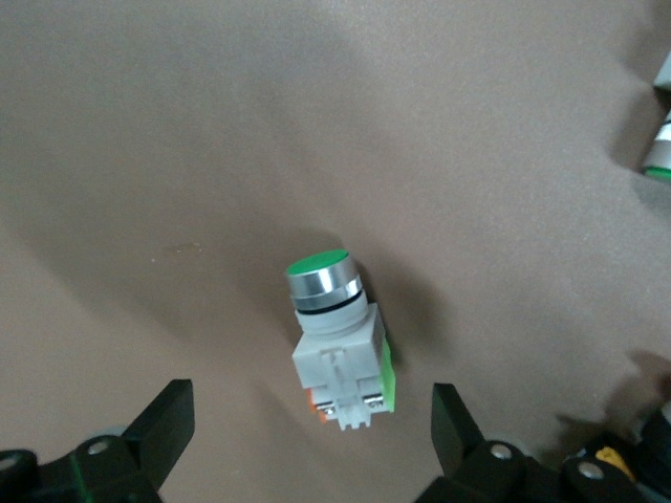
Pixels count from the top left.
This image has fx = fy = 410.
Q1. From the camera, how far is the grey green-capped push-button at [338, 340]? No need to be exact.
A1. The grey green-capped push-button at [338, 340] sits about 14 cm away.

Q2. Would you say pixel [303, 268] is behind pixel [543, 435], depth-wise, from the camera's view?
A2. No

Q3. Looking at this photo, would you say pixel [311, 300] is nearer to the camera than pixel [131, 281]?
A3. Yes

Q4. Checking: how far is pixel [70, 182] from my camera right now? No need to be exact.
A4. Around 18 cm.

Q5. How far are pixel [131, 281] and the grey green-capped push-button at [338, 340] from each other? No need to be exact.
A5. 11 cm

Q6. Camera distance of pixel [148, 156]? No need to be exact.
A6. Depth: 17 cm.

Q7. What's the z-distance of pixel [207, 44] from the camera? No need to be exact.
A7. 15 cm or so.

